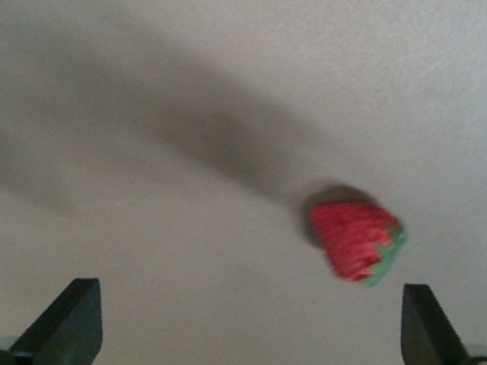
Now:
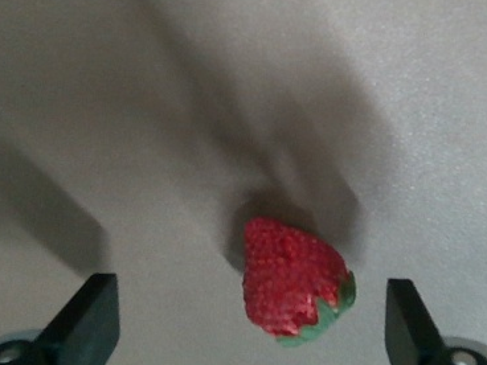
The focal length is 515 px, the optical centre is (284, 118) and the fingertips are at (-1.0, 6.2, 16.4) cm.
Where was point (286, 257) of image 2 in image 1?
[342, 224]
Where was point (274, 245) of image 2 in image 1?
[332, 219]
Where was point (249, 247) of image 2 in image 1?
[316, 228]
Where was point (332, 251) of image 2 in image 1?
[376, 208]
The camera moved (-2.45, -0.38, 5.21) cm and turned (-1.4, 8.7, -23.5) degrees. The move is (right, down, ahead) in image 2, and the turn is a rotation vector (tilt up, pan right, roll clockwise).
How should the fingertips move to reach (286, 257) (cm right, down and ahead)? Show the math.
Same point in image 1: (342, 224)
Lens distortion: small
Without the rotation = (342, 224) rotated by (1.4, -8.7, 23.5) degrees = (221, 210)
Parallax in x = 221 - 286 = -65 px
Pixels from centre = 221 - 284 = -63 px
Depth = (focal length * move right - pixels from centre * move ahead) / parallax = (515 * (-2.45) - (-63) * 5.21) / (-65) = (-1261.75 - (-328.23)) / (-65) = -933.52 / (-65) = 14.4 cm
Right of the camera = (x - centre x) * depth / focal length = (286 - 284) * 14.4 / 515 = 0.1 cm
Down from the camera = (y - centre y) * depth / focal length = (257 - 118) * 14.4 / 515 = 3.9 cm
From the fingertips = (right, down, depth) - fingertips = (0.1, 3.9, 14.4) - (-1.0, 6.2, 16.4) = (1.1, -2.3, -2.0) cm
Is that point where the fingertips would close? no
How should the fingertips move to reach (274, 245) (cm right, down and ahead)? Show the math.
Same point in image 1: (332, 219)
Lens distortion: small
Without the rotation = (332, 219) rotated by (1.4, -8.7, 23.5) degrees = (214, 202)
Parallax in x = 214 - 274 = -60 px
Pixels from centre = 214 - 284 = -70 px
Depth = (focal length * move right - pixels from centre * move ahead) / parallax = (515 * (-2.45) - (-70) * 5.21) / (-60) = (-1261.75 - (-364.7)) / (-60) = -897.05 / (-60) = 15.0 cm
Right of the camera = (x - centre x) * depth / focal length = (274 - 284) * 15.0 / 515 = -0.3 cm
Down from the camera = (y - centre y) * depth / focal length = (245 - 118) * 15.0 / 515 = 3.7 cm
From the fingertips = (right, down, depth) - fingertips = (-0.3, 3.7, 15.0) - (-1.0, 6.2, 16.4) = (0.7, -2.5, -1.4) cm
Is that point where the fingertips would close? no
